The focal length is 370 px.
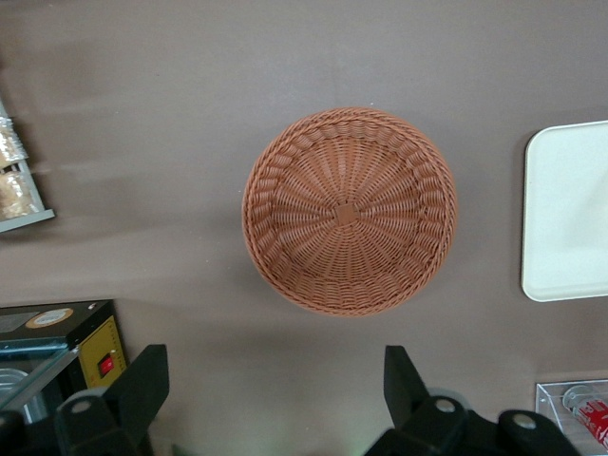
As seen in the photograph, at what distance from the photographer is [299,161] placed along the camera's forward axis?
525mm

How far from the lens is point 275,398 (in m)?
0.65

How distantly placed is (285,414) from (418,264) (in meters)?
0.36

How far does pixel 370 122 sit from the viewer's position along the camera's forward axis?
466 millimetres

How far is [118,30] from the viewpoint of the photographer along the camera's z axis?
502mm

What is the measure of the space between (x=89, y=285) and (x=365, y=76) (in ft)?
1.77

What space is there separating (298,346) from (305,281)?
13.1 centimetres

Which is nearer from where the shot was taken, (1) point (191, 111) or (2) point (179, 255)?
(1) point (191, 111)

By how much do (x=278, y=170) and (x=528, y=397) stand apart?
569mm

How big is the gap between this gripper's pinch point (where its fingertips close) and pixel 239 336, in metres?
0.48

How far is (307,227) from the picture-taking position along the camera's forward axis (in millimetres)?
551

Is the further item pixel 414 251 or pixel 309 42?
pixel 414 251

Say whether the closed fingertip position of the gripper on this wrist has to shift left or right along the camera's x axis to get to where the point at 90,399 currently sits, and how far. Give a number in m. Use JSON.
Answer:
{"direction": "left", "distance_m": 0.052}

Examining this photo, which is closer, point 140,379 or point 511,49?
point 140,379

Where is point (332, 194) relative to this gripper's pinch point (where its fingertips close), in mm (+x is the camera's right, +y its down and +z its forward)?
(50, -109, 372)

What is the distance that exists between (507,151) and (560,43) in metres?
0.15

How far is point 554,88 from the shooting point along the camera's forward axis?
1.643 feet

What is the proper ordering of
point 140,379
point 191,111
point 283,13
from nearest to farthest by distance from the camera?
point 140,379 < point 283,13 < point 191,111

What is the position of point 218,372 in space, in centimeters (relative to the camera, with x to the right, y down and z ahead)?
(-15.3, 24.2, 63.6)

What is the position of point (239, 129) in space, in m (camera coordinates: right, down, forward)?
(-0.096, -0.149, 0.529)

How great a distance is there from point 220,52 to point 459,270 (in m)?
0.47

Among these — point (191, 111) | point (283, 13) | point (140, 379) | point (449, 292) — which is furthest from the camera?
point (449, 292)

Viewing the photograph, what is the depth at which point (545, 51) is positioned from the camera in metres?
0.49

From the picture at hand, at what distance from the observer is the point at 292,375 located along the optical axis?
2.076 ft

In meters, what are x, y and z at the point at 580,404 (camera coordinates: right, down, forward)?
(0.441, 0.275, 0.590)

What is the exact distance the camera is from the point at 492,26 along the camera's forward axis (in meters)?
0.48

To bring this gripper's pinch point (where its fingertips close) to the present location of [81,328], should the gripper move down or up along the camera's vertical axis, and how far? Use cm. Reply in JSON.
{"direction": "down", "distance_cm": 8.3}
